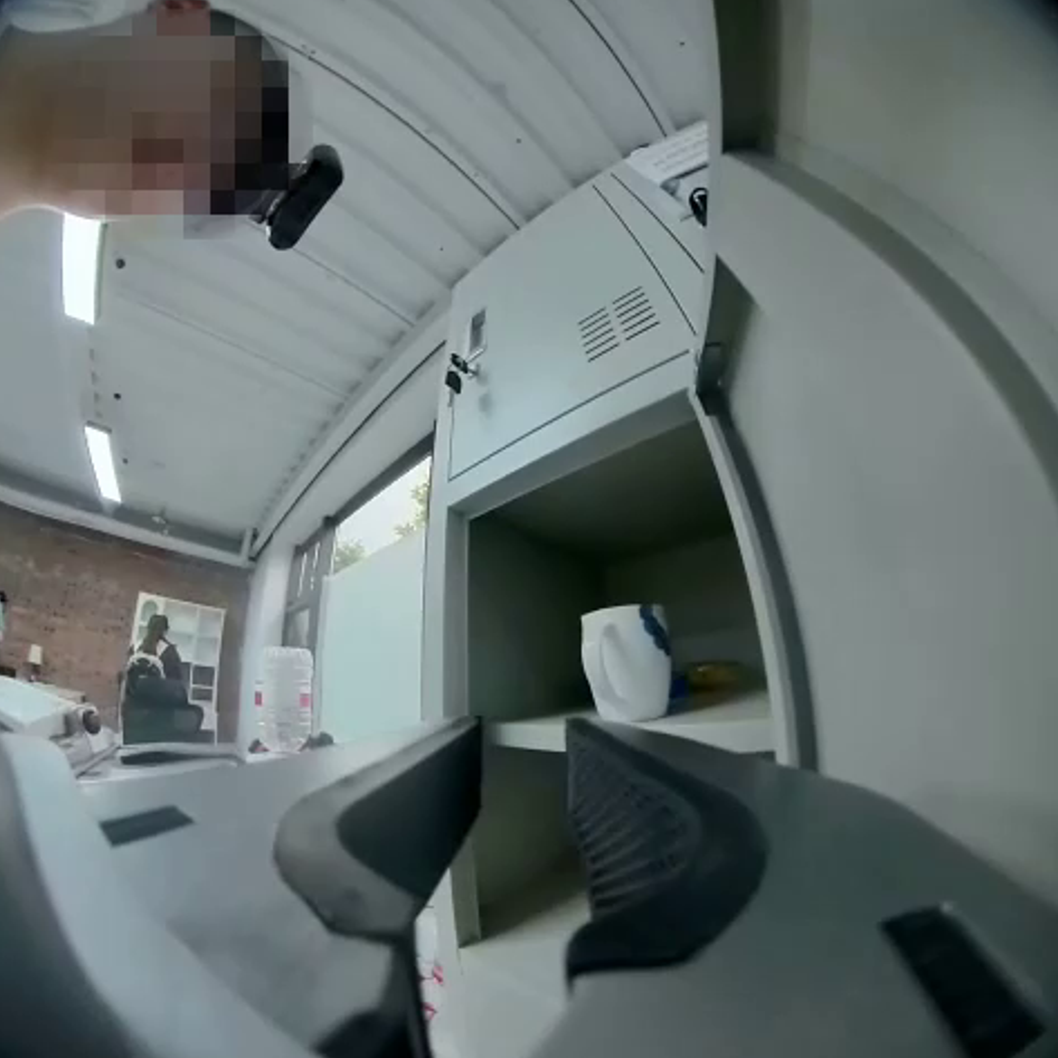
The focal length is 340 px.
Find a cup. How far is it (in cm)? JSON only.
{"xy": [625, 643], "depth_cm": 25.6}
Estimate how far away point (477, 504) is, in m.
0.33
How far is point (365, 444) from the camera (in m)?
1.97
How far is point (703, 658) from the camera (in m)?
0.47
